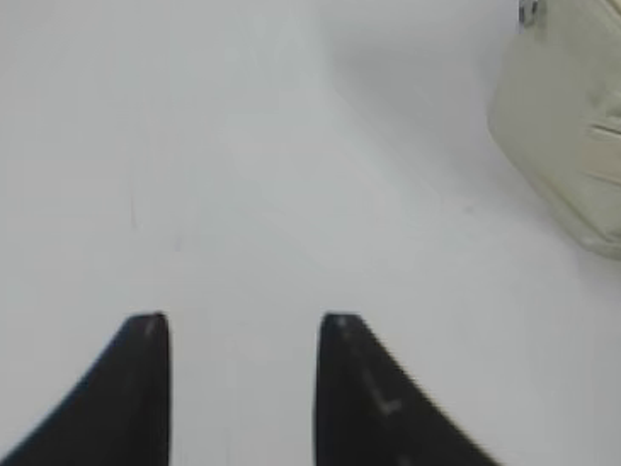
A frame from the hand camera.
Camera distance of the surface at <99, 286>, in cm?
43.7cm.
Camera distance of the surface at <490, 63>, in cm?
58.7cm.
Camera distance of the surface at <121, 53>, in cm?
56.5cm.
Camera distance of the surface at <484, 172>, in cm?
51.7cm.
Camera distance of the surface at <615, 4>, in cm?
39.9cm.
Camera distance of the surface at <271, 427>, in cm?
39.5cm.
